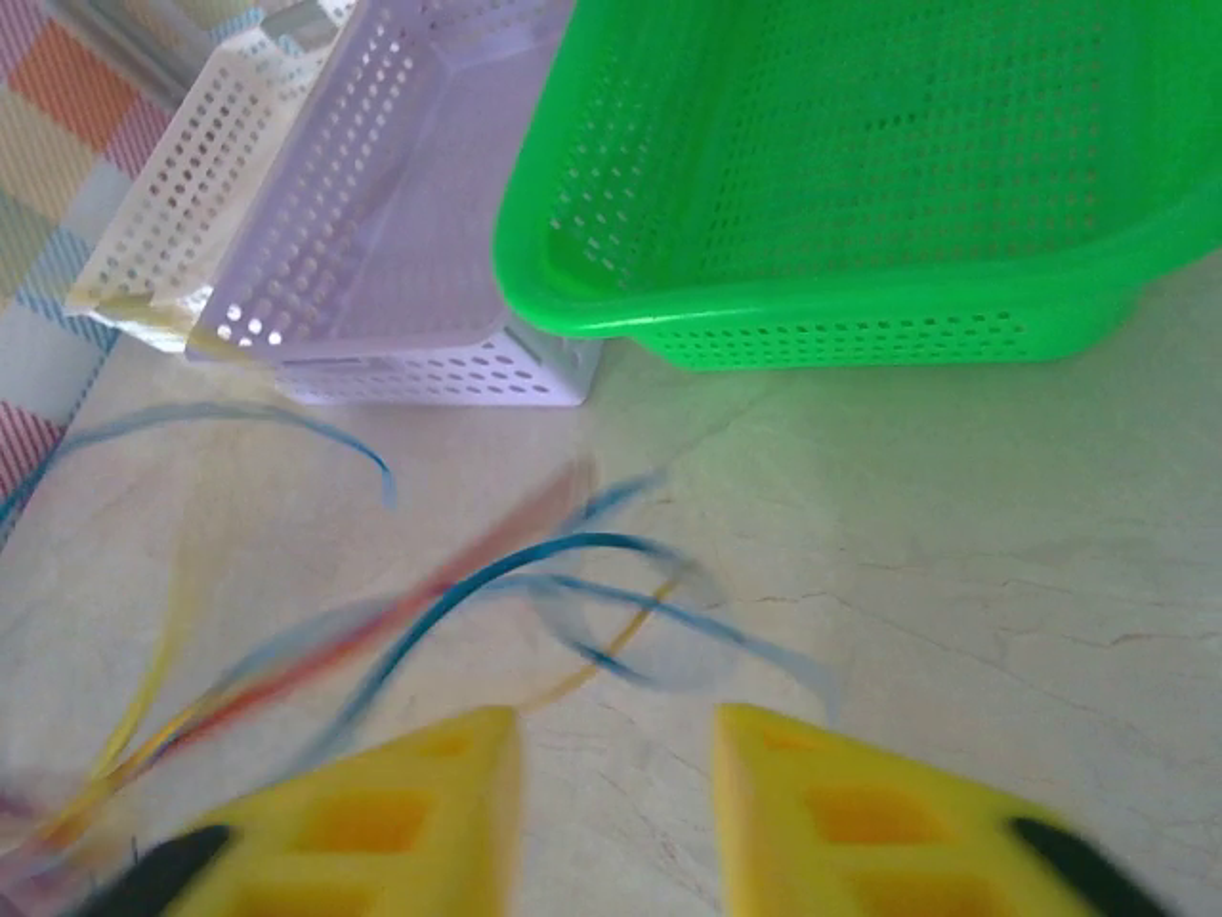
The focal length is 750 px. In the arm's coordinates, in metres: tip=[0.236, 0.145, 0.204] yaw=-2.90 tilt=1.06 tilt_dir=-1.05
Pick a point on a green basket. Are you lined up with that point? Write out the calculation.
Green basket: at (760, 182)
Spot straight below the gripper: (886, 841)
Offset right in the picture ≈ -0.001 m
Offset up in the picture ≈ 0.300 m
Picture right, in the arm's axes = (cos(yaw), sin(yaw)) = (cos(-2.90), sin(-2.90)) = (-0.971, -0.239)
Picture up, in the arm's axes = (-sin(yaw), cos(yaw)) = (0.239, -0.971)
Move = offset right · picture right + offset up · picture up = -0.001 · (-0.971, -0.239) + 0.300 · (0.239, -0.971) = (0.073, -0.291) m
Goal = tip + move = (0.236, 0.145) + (0.073, -0.291) = (0.309, -0.146) m
Length of the move = √(0.073² + (-0.291)²) = 0.300 m
Lined up (within 0.02 m)? 0.300 ≥ 0.02, so no
